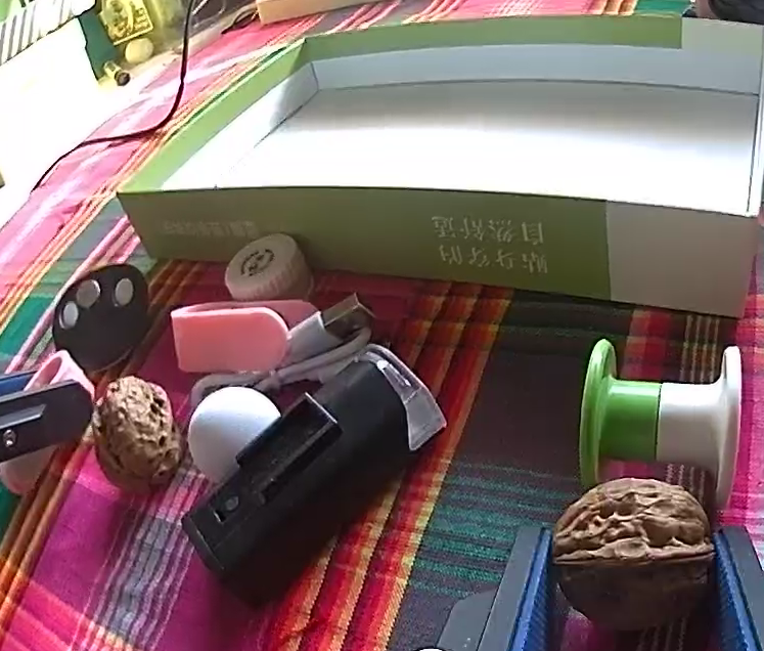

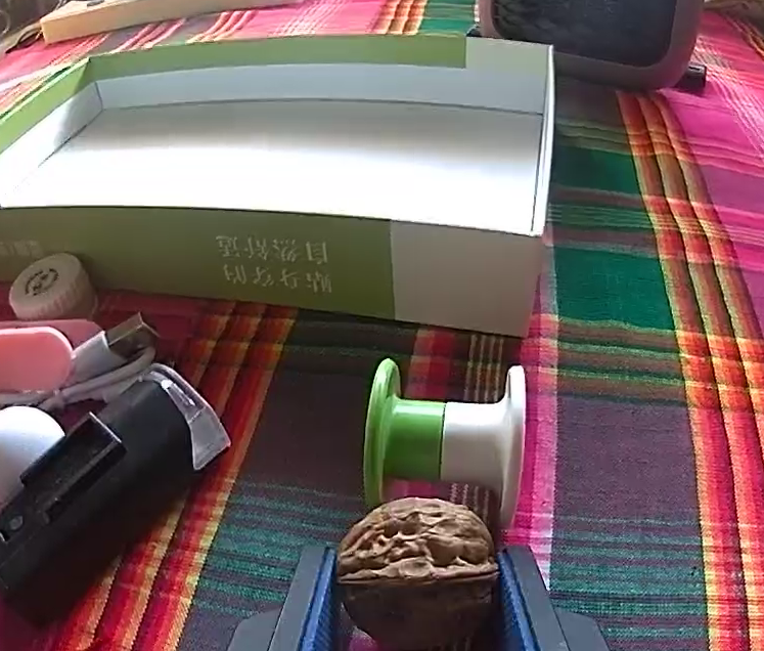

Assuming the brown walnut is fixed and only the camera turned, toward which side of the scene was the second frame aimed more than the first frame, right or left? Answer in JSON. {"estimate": "right"}
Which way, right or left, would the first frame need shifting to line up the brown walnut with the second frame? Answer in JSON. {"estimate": "left"}
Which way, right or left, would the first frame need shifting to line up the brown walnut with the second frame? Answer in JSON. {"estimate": "left"}
